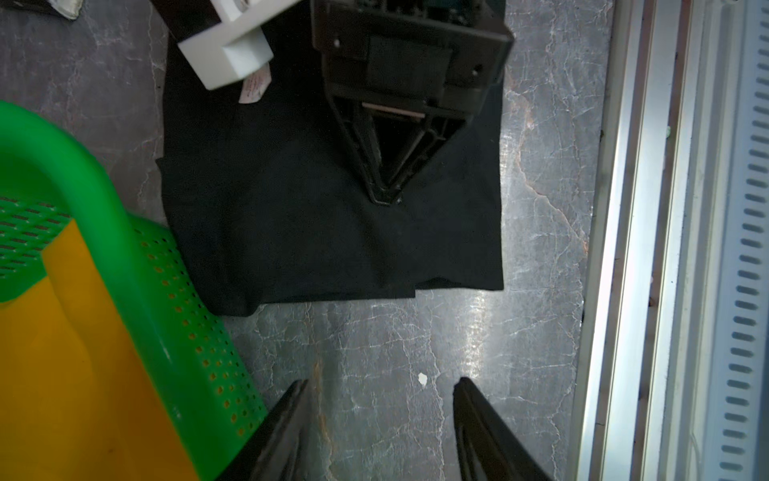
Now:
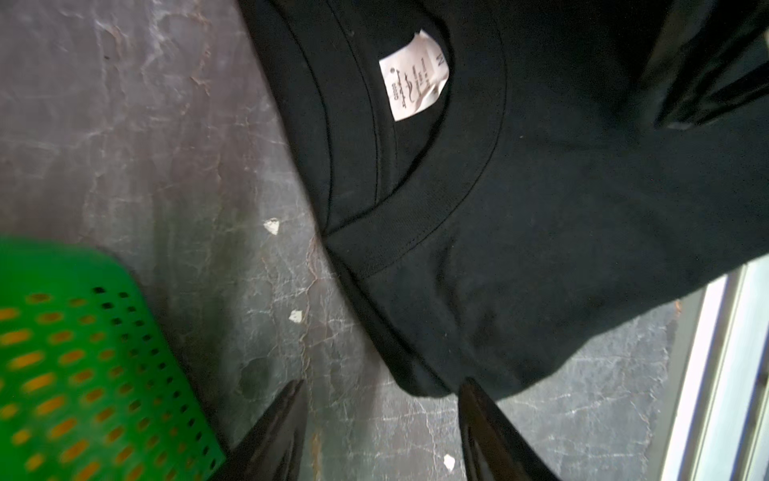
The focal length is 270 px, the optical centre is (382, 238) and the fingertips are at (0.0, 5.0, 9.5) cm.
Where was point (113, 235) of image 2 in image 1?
[161, 214]
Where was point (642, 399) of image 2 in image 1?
[566, 320]
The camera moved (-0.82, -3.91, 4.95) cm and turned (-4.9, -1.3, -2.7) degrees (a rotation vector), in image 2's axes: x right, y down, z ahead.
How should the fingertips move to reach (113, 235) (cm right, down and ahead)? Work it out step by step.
In image 1: (161, 214)
Lens distortion: small
Without the rotation = (161, 214) rotated by (4.9, 1.3, 2.7) degrees = (170, 181)
Shift in x = 170 − 113 = 57 px
Pixels from centre = 170 − 382 = -212 px
Depth = (focal length × move right − pixels from centre × move ahead) / shift = (270 × (-0.82) − (-212) × 4.95) / 57 = (-221.4 − (-1049.4)) / 57 = 828 / 57 = 14.5 cm
Right of the camera = (x − centre x) × depth / focal length = (113 − 382) × 14.5 / 270 = -14.4 cm
Down from the camera = (y − centre y) × depth / focal length = (235 − 238) × 14.5 / 270 = -0.2 cm
From the fingertips = (right, down, depth) − fingertips = (-14.4, -0.2, 14.5) − (0.0, 5.0, 9.5) = (-14.4, -5.2, 5.0) cm
Would the fingertips close on that exact spot? no
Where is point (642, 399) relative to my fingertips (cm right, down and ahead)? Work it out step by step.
In image 1: (566, 320)
Lens distortion: small
Without the rotation = (566, 320) rotated by (4.9, 1.3, 2.7) degrees = (567, 305)
Shift in y = 305 − 399 = -94 px
Pixels from centre = 305 − 238 = 67 px
Depth = (focal length × move down − pixels from centre × move ahead) / shift = (270 × (-3.91) − 67 × 4.95) / (-94) = (-1055.7 − 331.65) / (-94) = -1387.35 / (-94) = 14.8 cm
Right of the camera ≈ 14.4 cm
Down from the camera ≈ 8.3 cm
From the fingertips = (right, down, depth) − fingertips = (14.4, 8.3, 14.8) − (0.0, 5.0, 9.5) = (14.4, 3.3, 5.3) cm
Would the fingertips close on that exact spot? no
